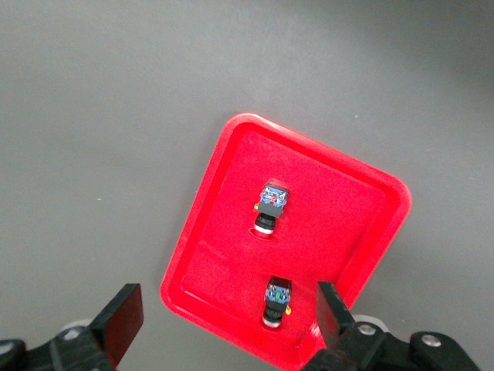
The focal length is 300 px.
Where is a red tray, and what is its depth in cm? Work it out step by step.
Location: (345, 212)
Endpoints: (192, 205), (363, 284)
Size in the image = √((363 − 192)² + (284 − 205)²) = 188 px
Real size ≈ 26.5 cm
Distance from the camera = focal length × real size / size in the image = 300 × 26.5 / 188 = 42.3 cm
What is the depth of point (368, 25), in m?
0.371
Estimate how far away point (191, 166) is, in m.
0.450
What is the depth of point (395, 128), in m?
0.388
